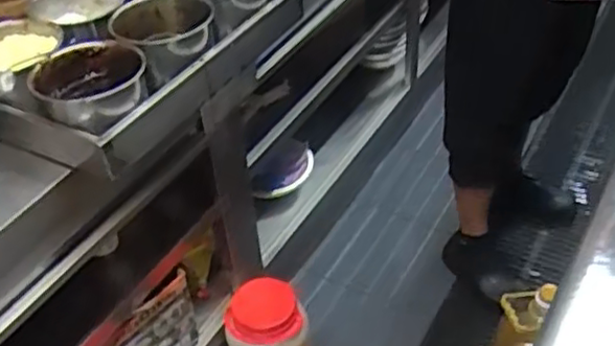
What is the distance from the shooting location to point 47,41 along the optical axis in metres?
1.16

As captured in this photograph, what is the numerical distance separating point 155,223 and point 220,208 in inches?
6.09

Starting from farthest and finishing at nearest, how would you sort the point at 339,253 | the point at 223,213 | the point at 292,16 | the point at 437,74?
the point at 437,74, the point at 339,253, the point at 223,213, the point at 292,16

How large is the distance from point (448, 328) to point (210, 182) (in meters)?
0.81

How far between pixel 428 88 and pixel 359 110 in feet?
0.77

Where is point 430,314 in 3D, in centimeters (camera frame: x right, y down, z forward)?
(32.6, 37.5, 189.3)

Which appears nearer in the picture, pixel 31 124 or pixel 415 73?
pixel 31 124

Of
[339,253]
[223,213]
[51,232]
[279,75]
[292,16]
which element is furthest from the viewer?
[339,253]

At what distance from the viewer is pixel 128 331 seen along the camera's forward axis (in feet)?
4.20

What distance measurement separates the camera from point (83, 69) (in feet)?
3.63

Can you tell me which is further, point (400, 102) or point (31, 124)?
point (400, 102)

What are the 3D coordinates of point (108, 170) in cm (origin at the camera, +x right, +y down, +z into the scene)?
(-26.6, -0.2, 95.5)

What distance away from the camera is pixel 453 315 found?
1859 mm

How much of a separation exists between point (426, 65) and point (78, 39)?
54.69 inches

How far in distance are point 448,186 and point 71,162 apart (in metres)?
1.25

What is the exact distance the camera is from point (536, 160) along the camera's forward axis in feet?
7.88

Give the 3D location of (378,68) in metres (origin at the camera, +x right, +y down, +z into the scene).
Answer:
(0.222, -0.327, 2.299)

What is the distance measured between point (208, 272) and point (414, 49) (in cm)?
103.9

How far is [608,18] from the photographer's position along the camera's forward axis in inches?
79.88

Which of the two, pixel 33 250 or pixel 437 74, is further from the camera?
pixel 437 74

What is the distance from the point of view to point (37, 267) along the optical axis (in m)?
1.01

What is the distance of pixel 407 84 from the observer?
2266 millimetres

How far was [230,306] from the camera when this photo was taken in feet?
5.05
